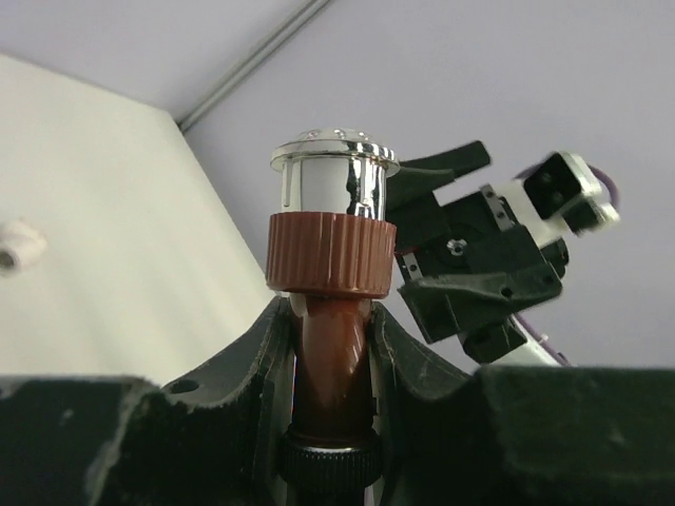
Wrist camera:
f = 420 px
The vector from the surface at <179, 417> to the surface at <658, 258> has a length of 88.1 centimeters.
Between the surface at <532, 242> and the surface at <658, 258>, the one lying at greater depth is the surface at <658, 258>.
The distance from the camera to the surface at <171, 98> minus the distance to the surface at <438, 212> comes out to 57.5 centimeters.
From the surface at <532, 242> to the surface at <656, 18> it is 67.7 centimeters.
Between the surface at <50, 233> and the surface at <656, 18>, the lens is nearest to the surface at <50, 233>.
The surface at <179, 417> is at a depth of 4.2 centimeters.
